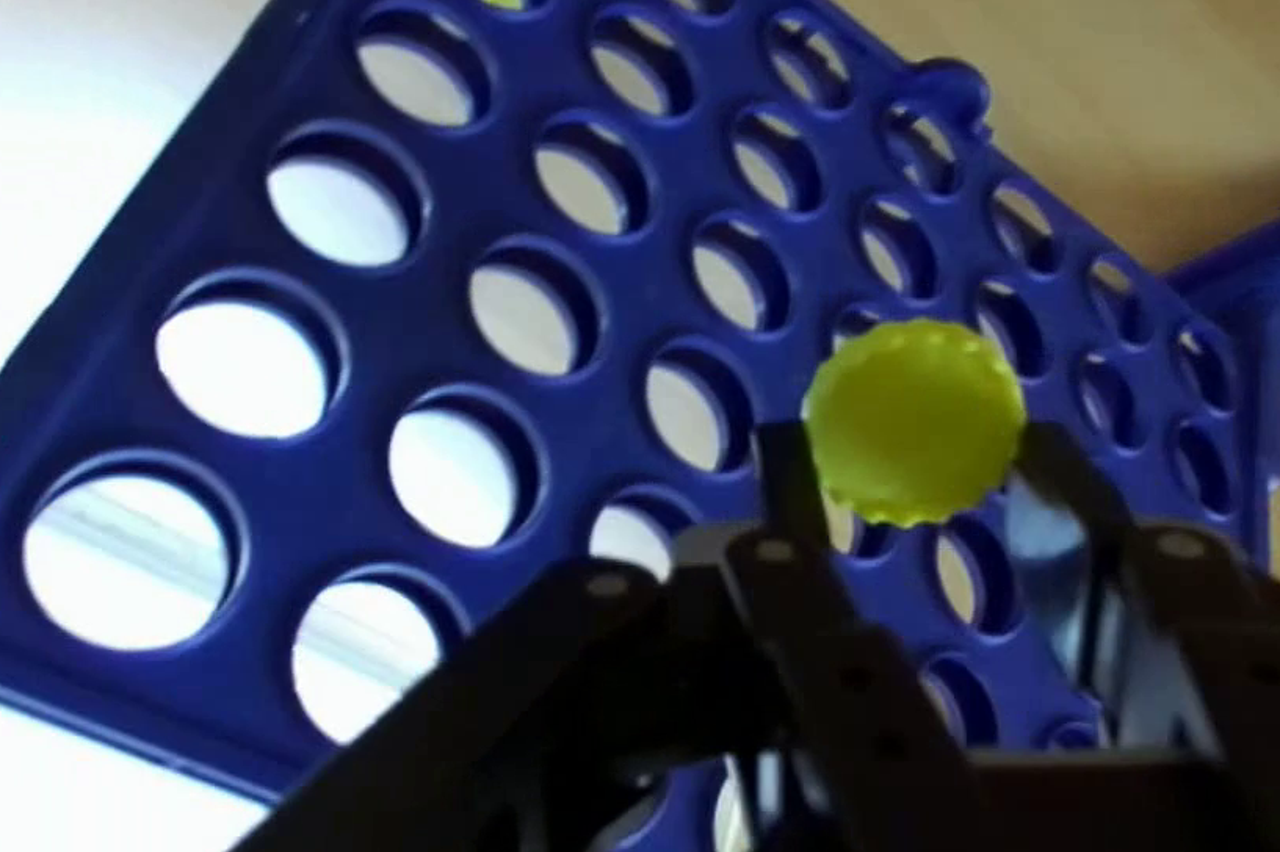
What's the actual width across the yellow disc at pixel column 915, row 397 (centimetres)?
Just about 3.0 centimetres.
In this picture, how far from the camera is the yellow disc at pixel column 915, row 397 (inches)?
6.4 inches.
